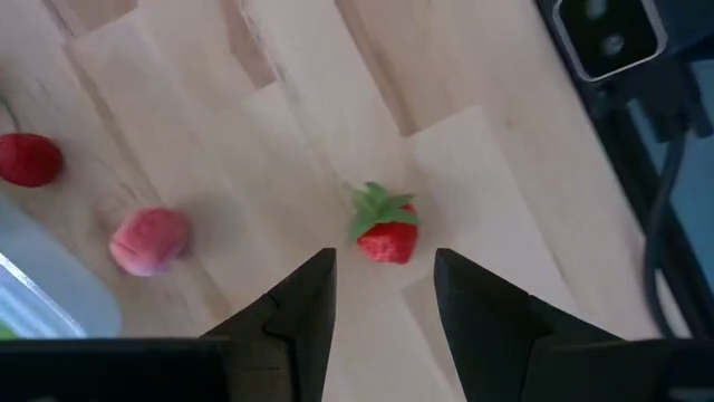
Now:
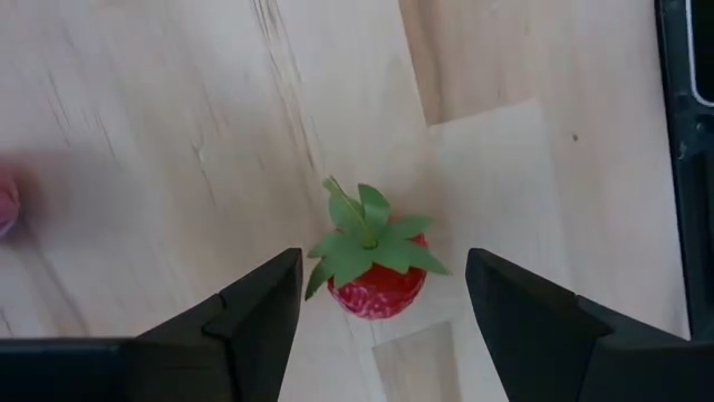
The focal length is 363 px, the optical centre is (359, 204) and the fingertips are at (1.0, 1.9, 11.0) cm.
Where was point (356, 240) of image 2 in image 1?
[368, 215]
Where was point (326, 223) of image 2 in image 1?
[351, 211]
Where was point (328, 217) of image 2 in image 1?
[352, 207]
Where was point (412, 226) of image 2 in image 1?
[401, 200]
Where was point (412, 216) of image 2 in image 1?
[402, 194]
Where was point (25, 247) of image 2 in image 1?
[190, 260]
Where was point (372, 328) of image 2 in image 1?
[397, 275]
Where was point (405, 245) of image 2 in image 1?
[398, 212]
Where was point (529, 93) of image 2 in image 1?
[469, 99]
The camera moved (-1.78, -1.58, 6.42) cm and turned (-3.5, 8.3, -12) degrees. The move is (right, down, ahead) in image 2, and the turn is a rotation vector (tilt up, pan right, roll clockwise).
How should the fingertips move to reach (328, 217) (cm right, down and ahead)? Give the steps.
Match in image 1: (352, 207)
Lens distortion: small
With the camera's turn undone = (352, 207) rotated by (3.5, -8.3, 12) degrees = (301, 178)
Disparity in y = 178 - 217 = -39 px
Pixels from centre = 178 - 204 = -26 px
Depth = (focal length * move down - pixels from centre * move ahead) / disparity = (363 * (-1.58) - (-26) * 6.42) / (-39) = (-573.54 - (-166.92)) / (-39) = -406.62 / (-39) = 10.4 cm
Right of the camera = (x - centre x) * depth / focal length = (328 - 359) * 10.4 / 363 = -0.9 cm
Down from the camera = (y - centre y) * depth / focal length = (217 - 204) * 10.4 / 363 = 0.4 cm
From the fingertips = (right, down, depth) - fingertips = (-0.9, 0.4, 10.4) - (1.0, 1.9, 11.0) = (-1.9, -1.5, -0.6) cm
Is that point where the fingertips would close? maybe
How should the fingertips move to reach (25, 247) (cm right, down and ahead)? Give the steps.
Match in image 1: (190, 260)
Lens distortion: small
With the camera's turn undone = (190, 260) rotated by (3.5, -8.3, 12) degrees = (116, 196)
Disparity in x = 116 - 25 = 91 px
Pixels from centre = 116 - 359 = -243 px
Depth = (focal length * move right - pixels from centre * move ahead) / disparity = (363 * (-1.78) - (-243) * 6.42) / 91 = (-646.14 - (-1560.06)) / 91 = 913.92 / 91 = 10.0 cm
Right of the camera: about -9.4 cm
Down from the camera: about 1.2 cm
From the fingertips = (right, down, depth) - fingertips = (-9.4, 1.2, 10.0) - (1.0, 1.9, 11.0) = (-10.4, -0.7, -1.0) cm
Is that point where the fingertips would close? no
